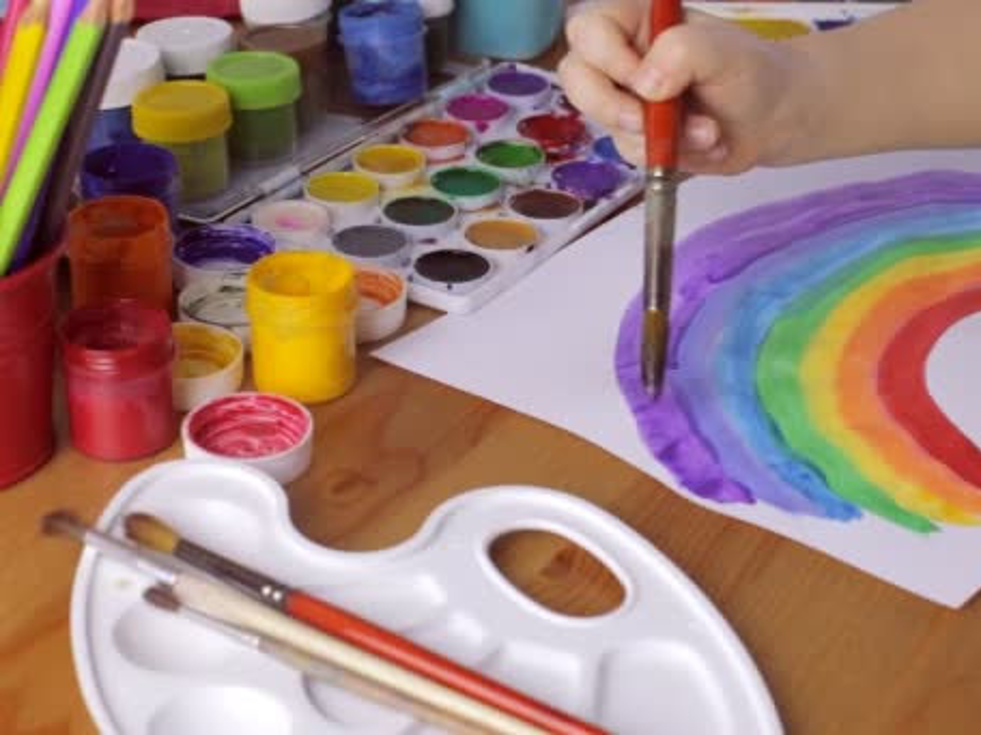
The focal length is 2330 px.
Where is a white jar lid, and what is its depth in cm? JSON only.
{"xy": [188, 41], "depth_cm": 79.1}
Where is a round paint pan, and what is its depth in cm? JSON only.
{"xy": [252, 433], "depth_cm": 66.2}
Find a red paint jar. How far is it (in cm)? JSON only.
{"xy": [119, 379], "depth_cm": 63.8}
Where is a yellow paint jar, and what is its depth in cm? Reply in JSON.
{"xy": [302, 325], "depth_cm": 66.8}
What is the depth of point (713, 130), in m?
0.729
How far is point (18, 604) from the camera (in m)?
0.601
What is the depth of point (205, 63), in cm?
79.1
